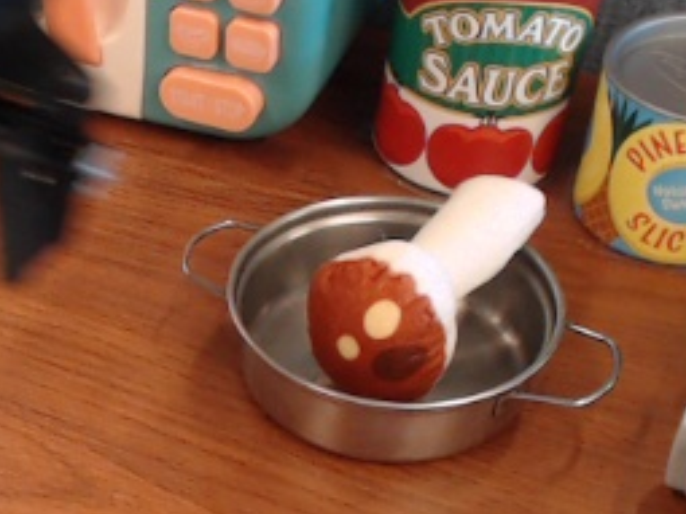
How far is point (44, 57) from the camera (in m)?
0.405
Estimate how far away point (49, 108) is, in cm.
40.9
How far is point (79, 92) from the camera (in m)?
0.396
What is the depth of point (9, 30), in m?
0.412
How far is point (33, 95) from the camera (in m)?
0.413
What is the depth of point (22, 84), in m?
0.401
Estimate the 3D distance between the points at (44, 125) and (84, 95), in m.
0.016
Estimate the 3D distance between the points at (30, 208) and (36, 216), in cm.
0.4
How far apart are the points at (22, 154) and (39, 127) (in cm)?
0.8
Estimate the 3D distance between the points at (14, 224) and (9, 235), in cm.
0.6
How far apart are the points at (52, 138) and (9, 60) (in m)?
0.022
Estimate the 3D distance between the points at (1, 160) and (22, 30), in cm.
3.3
